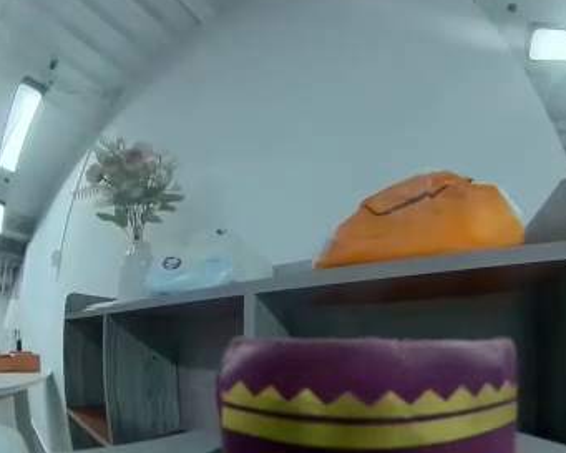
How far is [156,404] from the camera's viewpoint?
0.366 metres

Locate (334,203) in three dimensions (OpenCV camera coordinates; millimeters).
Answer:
(71, -34, 357)

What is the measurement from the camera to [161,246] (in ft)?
1.881

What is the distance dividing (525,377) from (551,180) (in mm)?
245

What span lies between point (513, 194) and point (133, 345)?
59.2cm

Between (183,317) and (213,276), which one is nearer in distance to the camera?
(213,276)

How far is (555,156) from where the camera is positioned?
0.678 feet

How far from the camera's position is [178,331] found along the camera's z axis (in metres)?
0.445

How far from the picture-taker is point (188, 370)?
40.4 cm

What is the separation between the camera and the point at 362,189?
1.117 feet

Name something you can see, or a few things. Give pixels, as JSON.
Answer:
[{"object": "book", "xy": [370, 442]}]

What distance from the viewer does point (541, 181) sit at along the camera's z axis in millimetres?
208

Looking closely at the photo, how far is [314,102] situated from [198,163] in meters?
0.293

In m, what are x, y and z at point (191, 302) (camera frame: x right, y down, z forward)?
(-0.095, 0.072, 0.252)

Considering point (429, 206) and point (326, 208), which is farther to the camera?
point (326, 208)

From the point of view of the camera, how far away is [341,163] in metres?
0.379

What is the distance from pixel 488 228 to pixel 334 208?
236 millimetres

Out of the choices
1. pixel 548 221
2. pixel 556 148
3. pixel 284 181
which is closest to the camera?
pixel 548 221
